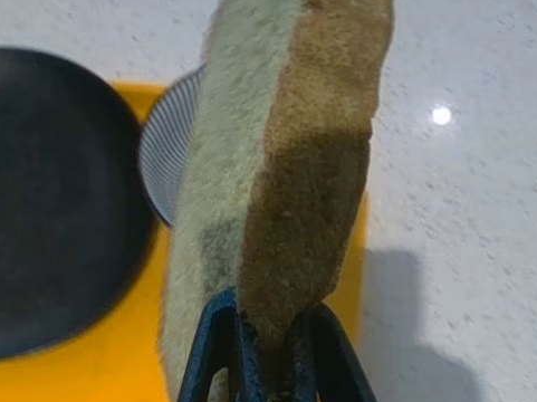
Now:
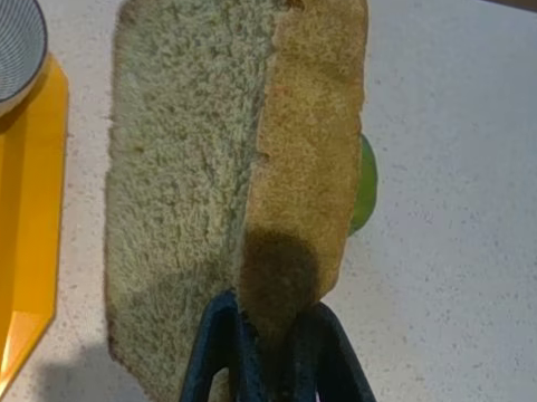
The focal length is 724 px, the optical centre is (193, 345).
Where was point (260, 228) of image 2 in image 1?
moved
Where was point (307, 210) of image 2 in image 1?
moved
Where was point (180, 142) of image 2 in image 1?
moved
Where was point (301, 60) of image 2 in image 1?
moved
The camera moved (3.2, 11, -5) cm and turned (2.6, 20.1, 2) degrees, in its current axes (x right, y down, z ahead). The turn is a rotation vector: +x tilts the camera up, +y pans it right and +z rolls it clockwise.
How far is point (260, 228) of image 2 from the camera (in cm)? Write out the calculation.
In image 1: it moved, so can't triangulate
Depth ≈ 12.2 cm
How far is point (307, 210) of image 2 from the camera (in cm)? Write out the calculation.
In image 1: it moved, so can't triangulate
Depth ≈ 12.3 cm
